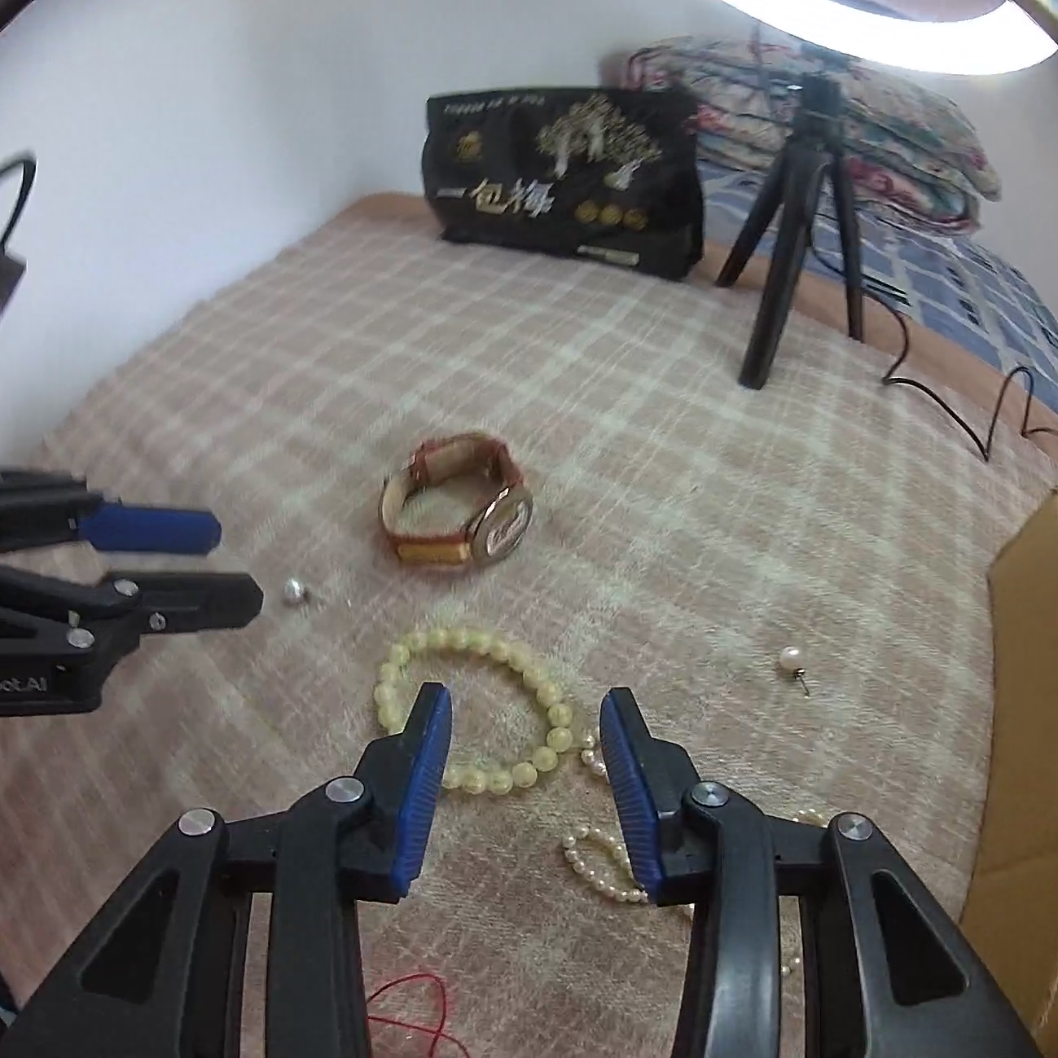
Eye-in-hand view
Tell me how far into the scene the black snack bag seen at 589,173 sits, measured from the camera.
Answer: Approximately 28.2 centimeters.
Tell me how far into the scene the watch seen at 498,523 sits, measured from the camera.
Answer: Approximately 18.2 centimeters.
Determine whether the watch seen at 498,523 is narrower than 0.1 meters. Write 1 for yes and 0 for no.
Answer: 1
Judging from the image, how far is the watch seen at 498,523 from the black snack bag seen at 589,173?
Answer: Approximately 29.5 centimeters.
